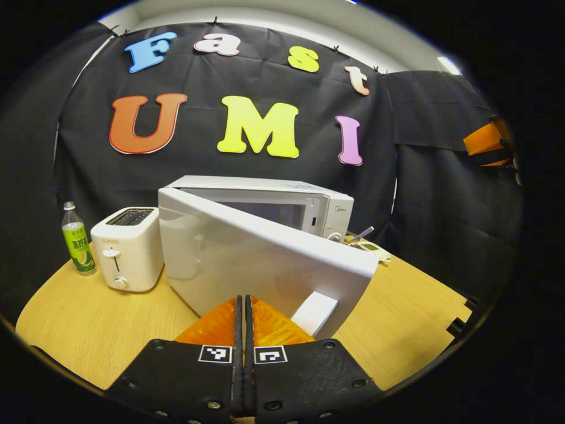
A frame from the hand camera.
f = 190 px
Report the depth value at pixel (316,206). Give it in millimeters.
397
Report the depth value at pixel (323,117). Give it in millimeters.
776
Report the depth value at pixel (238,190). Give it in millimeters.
322
